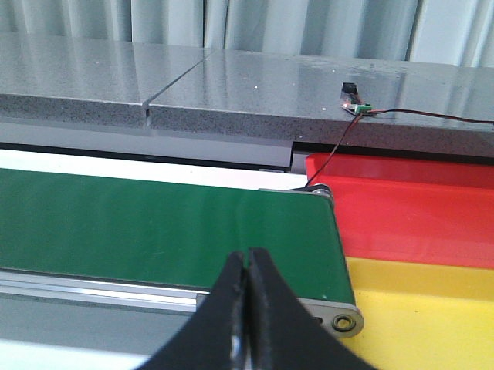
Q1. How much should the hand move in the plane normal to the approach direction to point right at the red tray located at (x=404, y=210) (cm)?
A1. You'd move 20.8 centimeters to the right and 15.1 centimeters down.

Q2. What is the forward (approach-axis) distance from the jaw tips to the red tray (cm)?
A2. 36.8 centimeters more.

